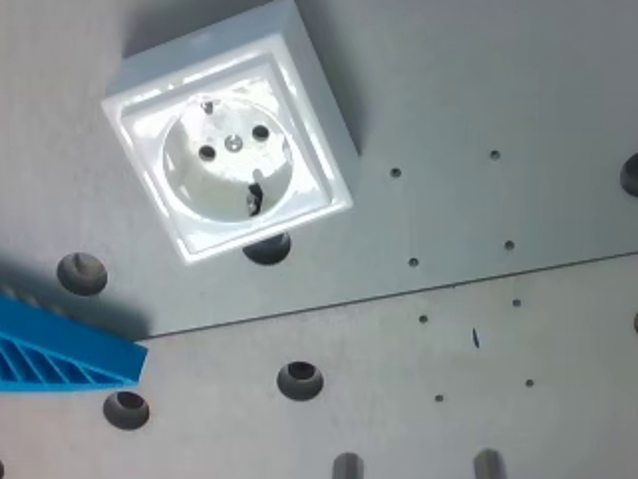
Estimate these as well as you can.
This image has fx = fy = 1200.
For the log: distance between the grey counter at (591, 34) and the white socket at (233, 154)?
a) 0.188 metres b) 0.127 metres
b)
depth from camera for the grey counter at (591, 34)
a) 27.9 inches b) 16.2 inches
b)
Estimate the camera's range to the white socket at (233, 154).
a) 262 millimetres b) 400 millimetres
b)
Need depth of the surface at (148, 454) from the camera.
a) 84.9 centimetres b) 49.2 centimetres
b)
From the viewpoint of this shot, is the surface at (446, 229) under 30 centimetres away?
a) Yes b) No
b)
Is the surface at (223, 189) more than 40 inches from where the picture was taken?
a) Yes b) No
b)
